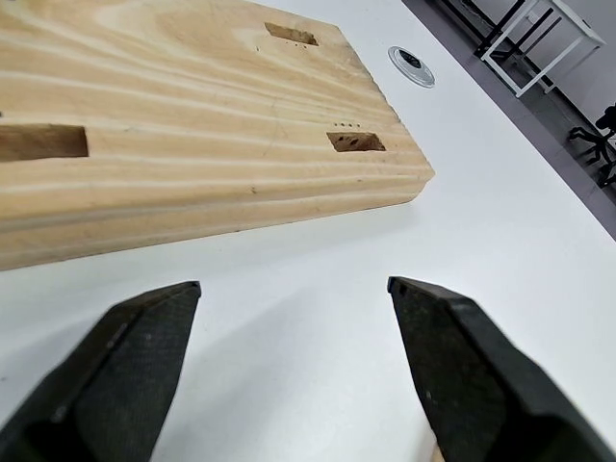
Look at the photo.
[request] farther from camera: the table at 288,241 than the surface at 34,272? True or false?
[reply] True
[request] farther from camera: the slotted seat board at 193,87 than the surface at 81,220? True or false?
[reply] True
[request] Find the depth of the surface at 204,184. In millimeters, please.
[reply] 111 millimeters
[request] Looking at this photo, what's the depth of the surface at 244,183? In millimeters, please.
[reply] 119 millimeters
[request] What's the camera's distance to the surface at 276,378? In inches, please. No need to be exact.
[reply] 5 inches
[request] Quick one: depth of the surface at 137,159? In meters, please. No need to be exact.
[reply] 0.10 meters
